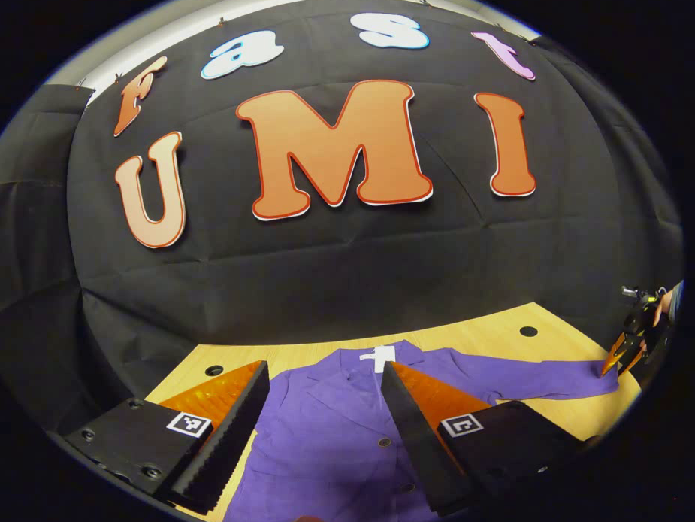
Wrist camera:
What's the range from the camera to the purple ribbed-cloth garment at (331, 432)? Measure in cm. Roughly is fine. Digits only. 32
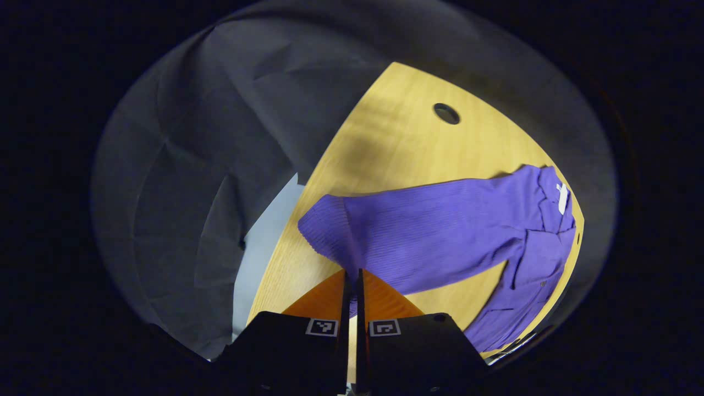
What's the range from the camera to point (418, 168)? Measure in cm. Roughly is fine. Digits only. 23
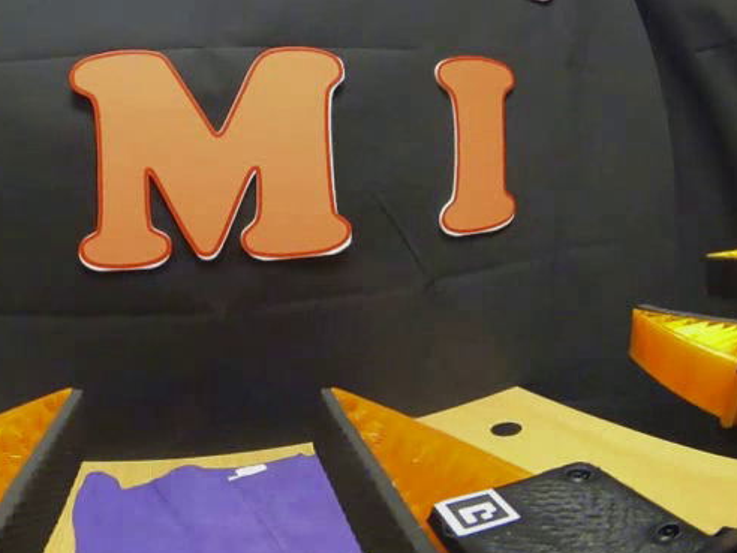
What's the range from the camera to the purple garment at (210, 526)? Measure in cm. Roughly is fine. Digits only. 57
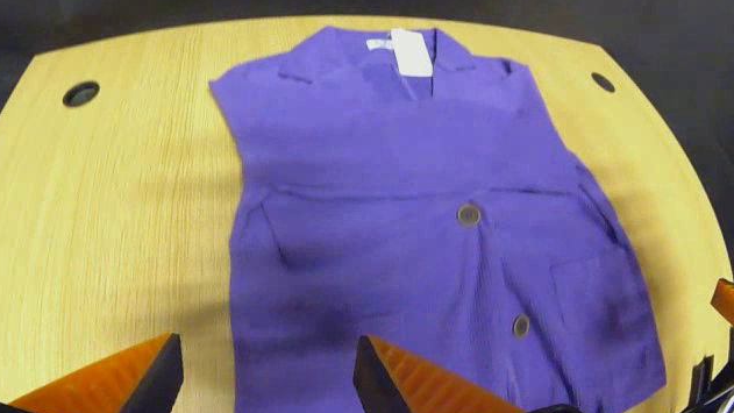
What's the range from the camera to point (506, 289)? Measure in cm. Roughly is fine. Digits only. 32
